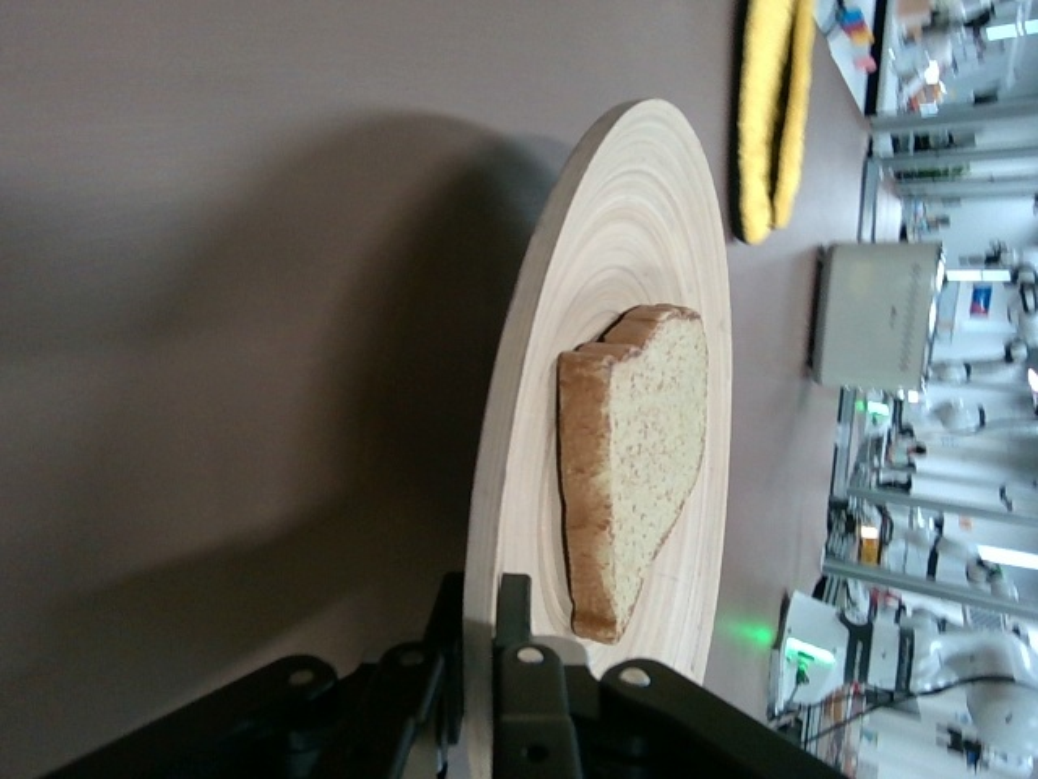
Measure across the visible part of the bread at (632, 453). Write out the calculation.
Physical size ≈ 11.0 cm
Edges: (632, 309), (632, 612)
Size in the image = 612 − 309 = 303 px
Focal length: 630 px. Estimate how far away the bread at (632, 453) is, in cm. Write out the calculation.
Distance = focal length × physical size / size in the image = 630 × 11.0 / 303 = 22.9 cm
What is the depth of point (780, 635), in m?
1.142
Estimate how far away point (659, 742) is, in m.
0.100
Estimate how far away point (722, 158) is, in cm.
51.3
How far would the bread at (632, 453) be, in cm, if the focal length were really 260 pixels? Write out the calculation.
Distance = focal length × physical size / size in the image = 260 × 11.0 / 303 = 9.4 cm
